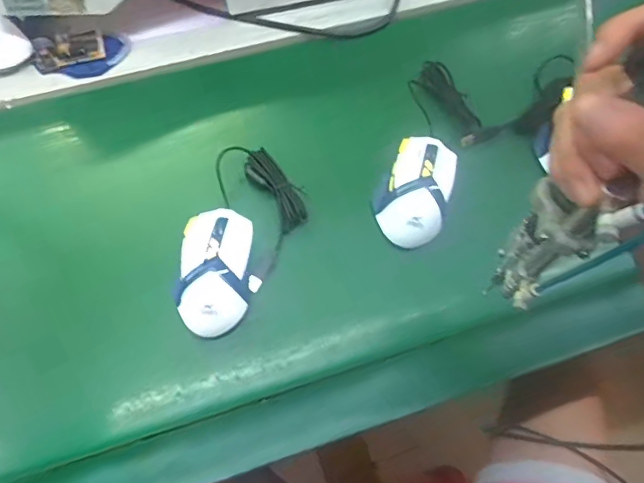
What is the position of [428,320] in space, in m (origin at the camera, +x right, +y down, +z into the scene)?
(0.104, 0.077, 0.488)

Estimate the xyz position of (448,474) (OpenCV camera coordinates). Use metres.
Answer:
(0.295, 0.542, 1.158)

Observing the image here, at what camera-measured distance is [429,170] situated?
0.503 m

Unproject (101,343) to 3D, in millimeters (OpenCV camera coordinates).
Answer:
(-232, 108, 510)

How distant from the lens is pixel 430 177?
0.498 meters

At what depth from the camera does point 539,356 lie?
0.480m

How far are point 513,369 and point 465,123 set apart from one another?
27.6 cm

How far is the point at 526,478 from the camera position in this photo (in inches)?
26.60

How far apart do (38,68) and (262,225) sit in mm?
360

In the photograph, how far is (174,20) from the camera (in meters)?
0.647

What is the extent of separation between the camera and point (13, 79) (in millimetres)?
584

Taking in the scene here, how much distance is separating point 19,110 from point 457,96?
0.541 metres

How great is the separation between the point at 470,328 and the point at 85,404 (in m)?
0.389

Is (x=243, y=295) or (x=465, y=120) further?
(x=465, y=120)

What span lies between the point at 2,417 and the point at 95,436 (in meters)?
0.085

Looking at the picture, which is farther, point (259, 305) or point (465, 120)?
point (465, 120)

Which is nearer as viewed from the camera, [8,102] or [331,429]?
[331,429]

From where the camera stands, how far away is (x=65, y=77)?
59.5 centimetres

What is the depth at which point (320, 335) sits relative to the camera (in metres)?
0.476

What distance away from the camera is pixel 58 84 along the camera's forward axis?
590mm

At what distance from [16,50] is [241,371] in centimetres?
47.5
